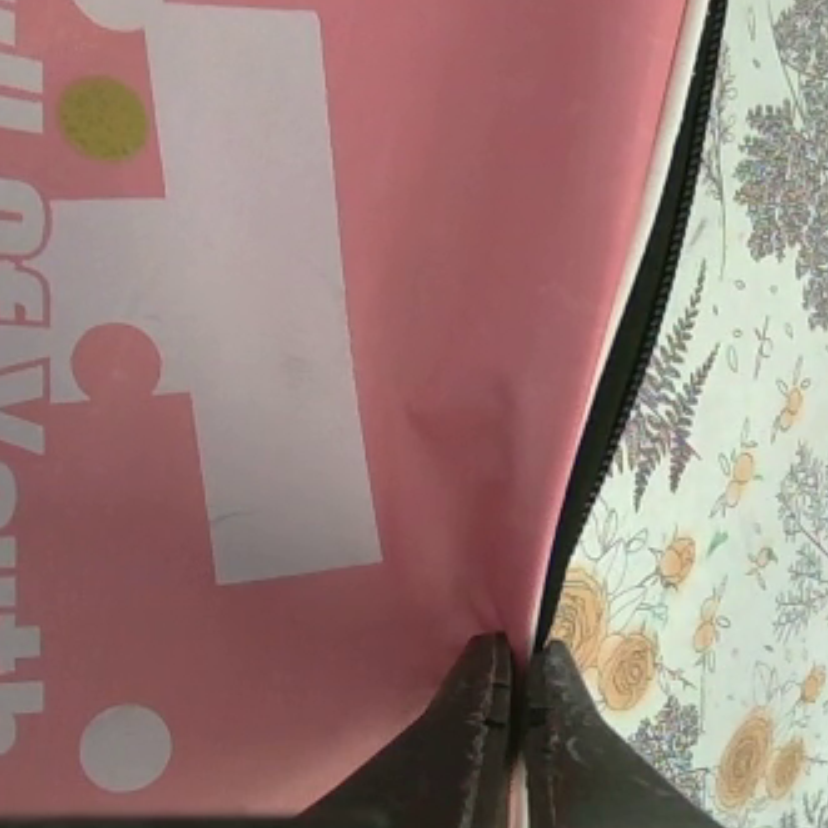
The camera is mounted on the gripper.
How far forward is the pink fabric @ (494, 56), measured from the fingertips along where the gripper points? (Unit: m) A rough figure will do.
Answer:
0.07
